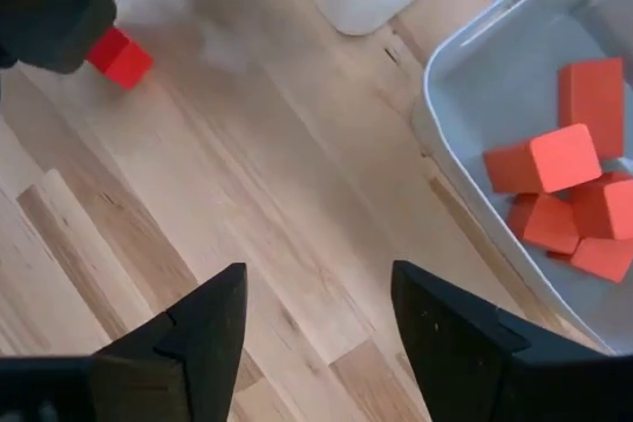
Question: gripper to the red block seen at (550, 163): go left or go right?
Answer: Right.

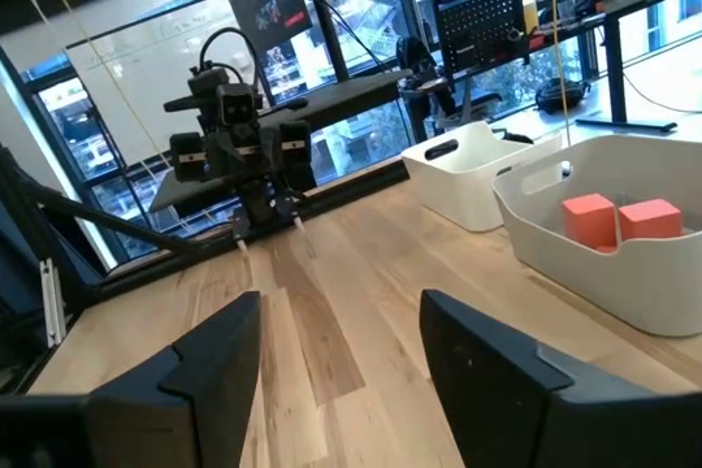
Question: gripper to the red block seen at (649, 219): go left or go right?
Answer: Right.

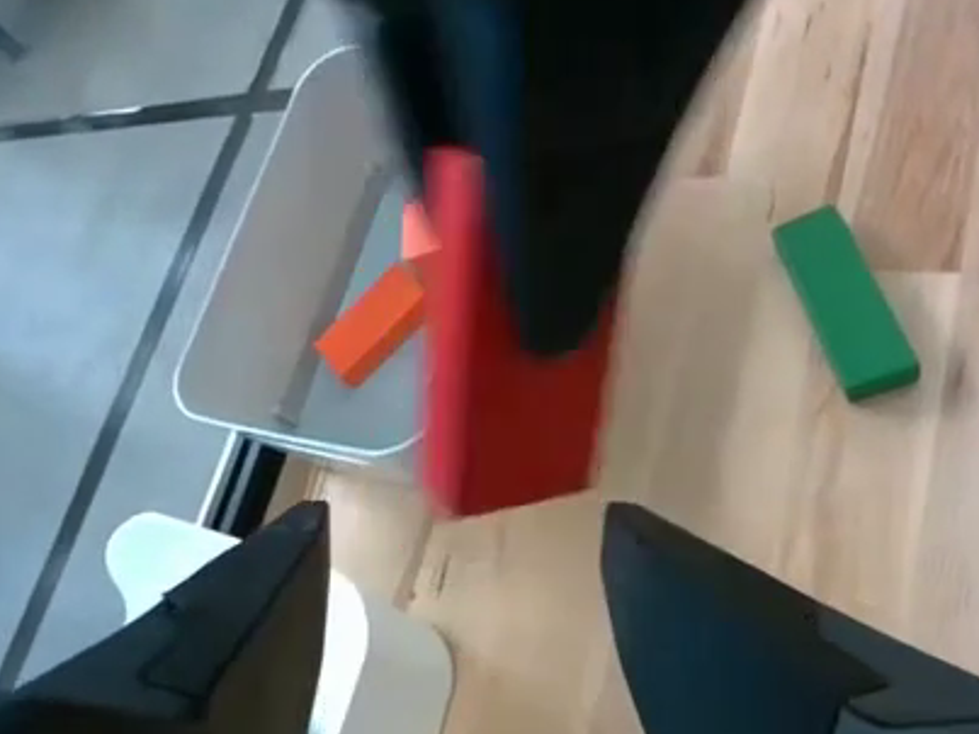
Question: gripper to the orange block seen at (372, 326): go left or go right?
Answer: Left.

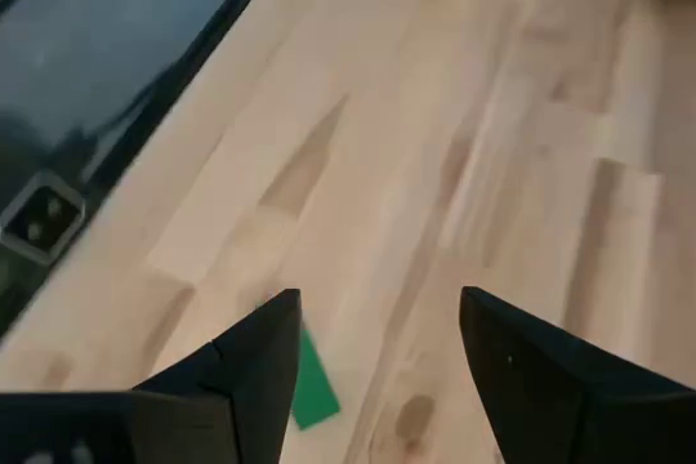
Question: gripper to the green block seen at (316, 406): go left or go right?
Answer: Left.

